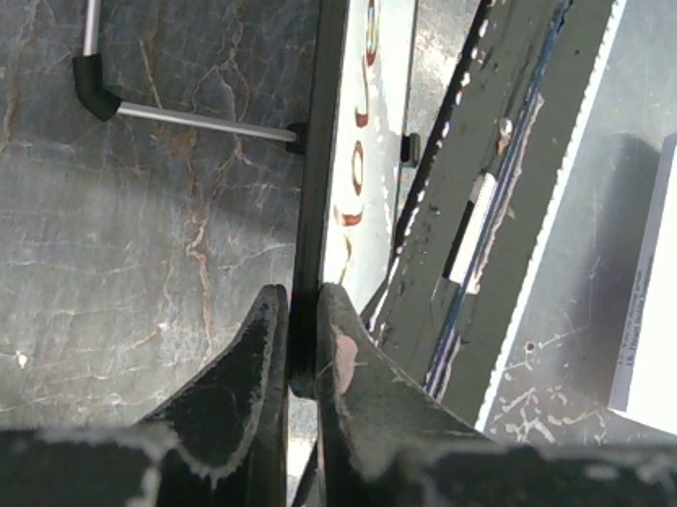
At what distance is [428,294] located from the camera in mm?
409

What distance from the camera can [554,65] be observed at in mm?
456

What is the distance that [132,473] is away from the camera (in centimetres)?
3.4

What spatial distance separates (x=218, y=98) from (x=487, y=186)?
19.5 centimetres

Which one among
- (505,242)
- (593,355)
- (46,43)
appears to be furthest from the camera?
(593,355)

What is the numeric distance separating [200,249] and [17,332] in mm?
82

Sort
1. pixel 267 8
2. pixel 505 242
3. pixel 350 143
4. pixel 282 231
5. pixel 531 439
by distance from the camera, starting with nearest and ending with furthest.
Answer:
1. pixel 350 143
2. pixel 267 8
3. pixel 282 231
4. pixel 505 242
5. pixel 531 439

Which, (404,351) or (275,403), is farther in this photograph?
(404,351)

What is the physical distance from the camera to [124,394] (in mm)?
291

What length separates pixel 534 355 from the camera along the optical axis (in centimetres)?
48.5

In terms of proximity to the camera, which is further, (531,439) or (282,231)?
(531,439)

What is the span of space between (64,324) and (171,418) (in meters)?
0.206

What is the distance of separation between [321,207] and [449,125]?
11.02 inches

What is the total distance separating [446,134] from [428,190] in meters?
0.035

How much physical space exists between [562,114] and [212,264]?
27.6 cm

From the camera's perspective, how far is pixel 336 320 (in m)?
0.119

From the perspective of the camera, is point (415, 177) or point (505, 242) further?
point (505, 242)

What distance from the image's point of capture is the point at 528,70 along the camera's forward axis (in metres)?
0.440

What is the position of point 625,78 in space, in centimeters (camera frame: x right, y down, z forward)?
(21.1, -12.9, 51.9)

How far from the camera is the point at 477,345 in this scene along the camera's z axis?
43.8 cm

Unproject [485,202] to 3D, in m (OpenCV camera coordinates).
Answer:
(0.089, -0.032, 0.430)

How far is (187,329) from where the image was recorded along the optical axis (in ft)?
1.004

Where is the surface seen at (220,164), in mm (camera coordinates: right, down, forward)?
(-52, -39, 304)
